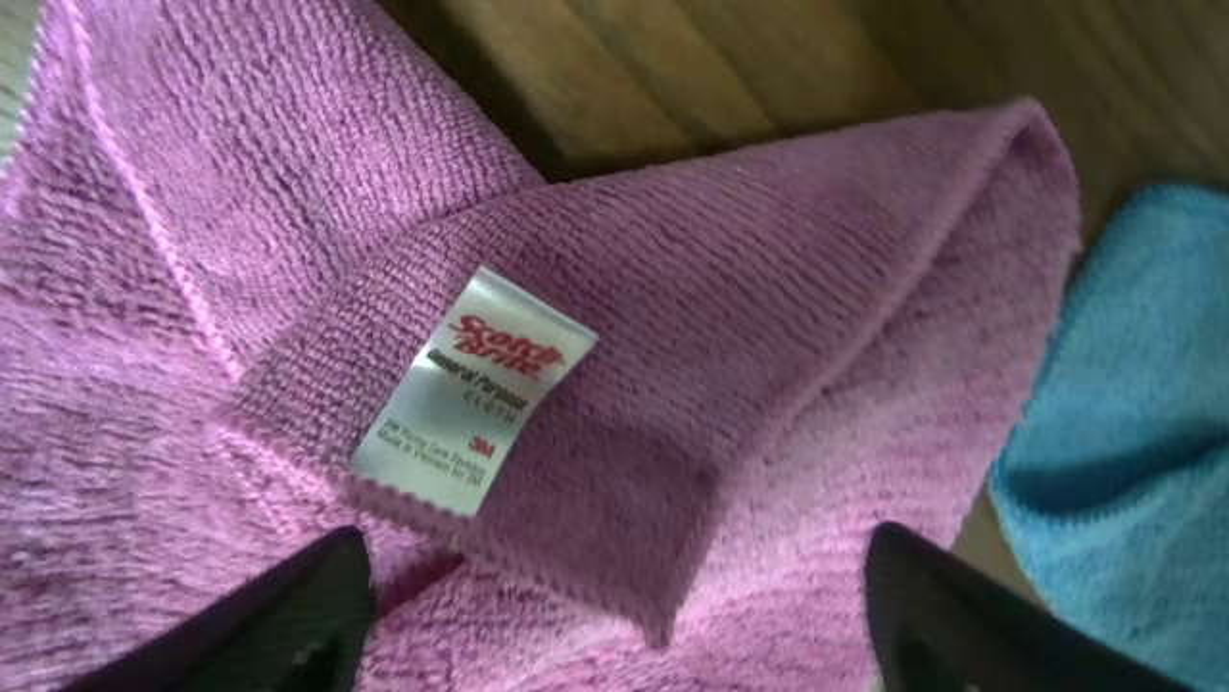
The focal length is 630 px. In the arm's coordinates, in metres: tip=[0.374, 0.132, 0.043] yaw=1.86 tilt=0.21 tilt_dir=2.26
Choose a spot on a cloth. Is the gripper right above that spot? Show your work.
Cloth: at (265, 191)
Where the gripper would land: (607, 572)
Offset right in the image ≈ -0.052 m
Offset up in the image ≈ 0.053 m
Image right, in the arm's axes = (cos(yaw), sin(yaw)) = (cos(1.86), sin(1.86)) = (-0.285, 0.958)
Image up, in the arm's axes = (-sin(yaw), cos(yaw)) = (-0.958, -0.285)
Move = offset right × image right + offset up × image up = -0.052 × (-0.285, 0.958) + 0.053 × (-0.958, -0.285) = (-0.036, -0.065) m
Goal = tip + move = (0.374, 0.132) + (-0.036, -0.065) = (0.338, 0.067) m
Length of the move = √((-0.036)² + (-0.065)²) = 0.074 m
Lined up (within 0.02 m)? 0.074 ≥ 0.02, so no
